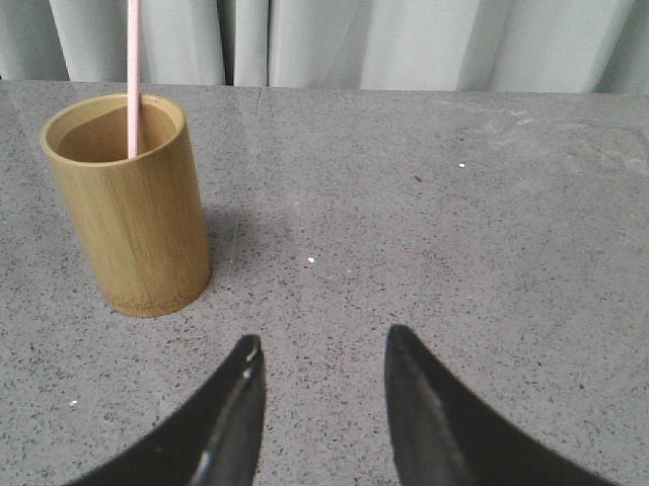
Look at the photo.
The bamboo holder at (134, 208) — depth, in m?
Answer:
approx. 0.282 m
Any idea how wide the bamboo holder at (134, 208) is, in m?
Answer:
approx. 0.075 m
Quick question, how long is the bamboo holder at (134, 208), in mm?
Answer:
approx. 147 mm
